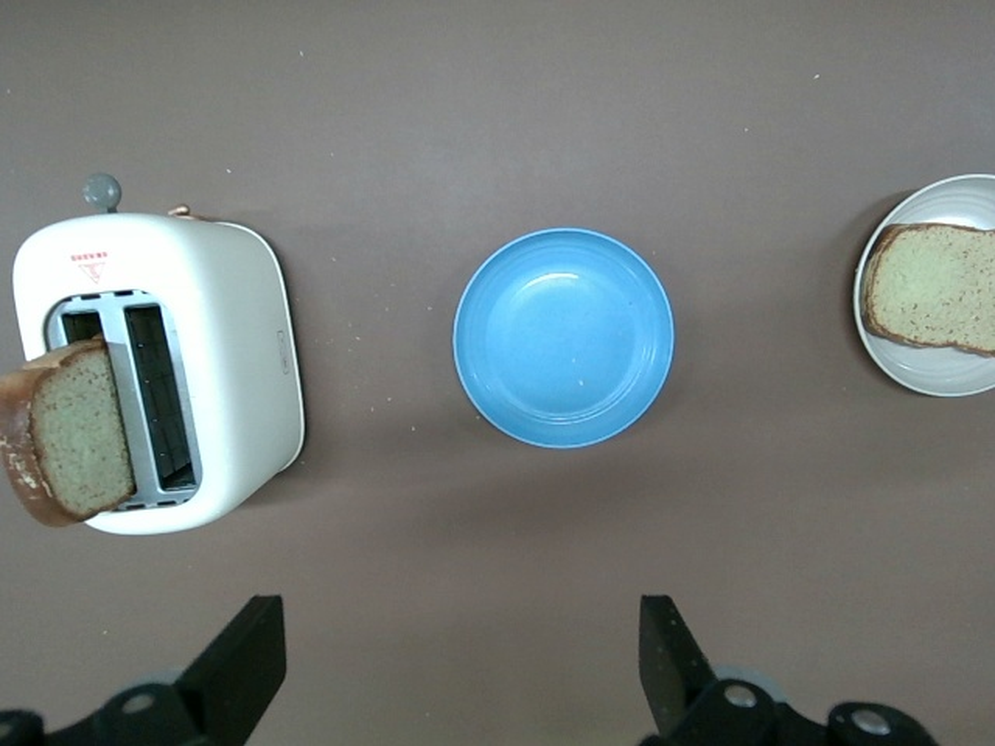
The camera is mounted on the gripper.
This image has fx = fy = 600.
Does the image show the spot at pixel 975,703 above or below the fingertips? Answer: Below
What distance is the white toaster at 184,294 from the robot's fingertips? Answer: 32.7 cm
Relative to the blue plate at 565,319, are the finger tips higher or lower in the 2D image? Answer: Lower
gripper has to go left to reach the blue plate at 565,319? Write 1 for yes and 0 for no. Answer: 0
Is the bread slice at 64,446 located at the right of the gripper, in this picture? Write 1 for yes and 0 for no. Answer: 0
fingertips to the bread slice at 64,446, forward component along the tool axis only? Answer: 19.6 cm
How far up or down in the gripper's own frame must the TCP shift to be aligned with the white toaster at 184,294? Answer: Up 9.8 cm
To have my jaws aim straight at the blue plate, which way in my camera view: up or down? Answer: Up
